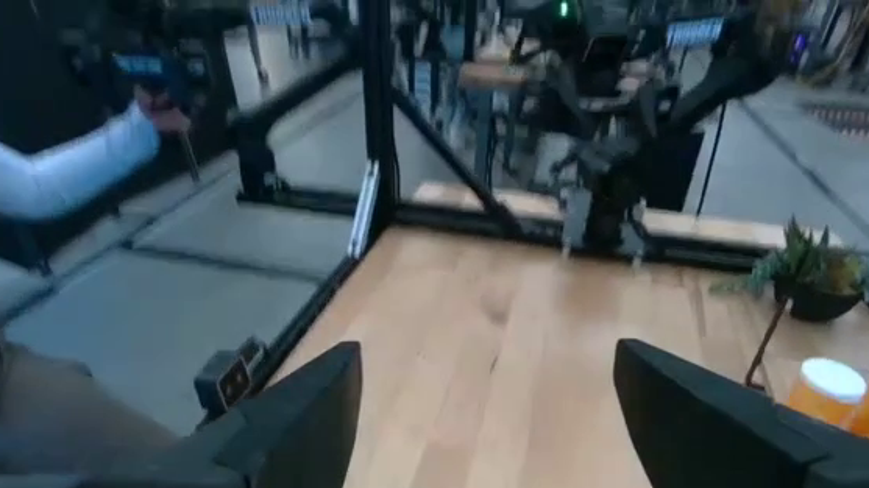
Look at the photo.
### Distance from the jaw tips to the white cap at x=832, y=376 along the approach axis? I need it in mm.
around 273 millimetres

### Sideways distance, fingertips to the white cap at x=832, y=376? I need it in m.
right: 0.31 metres

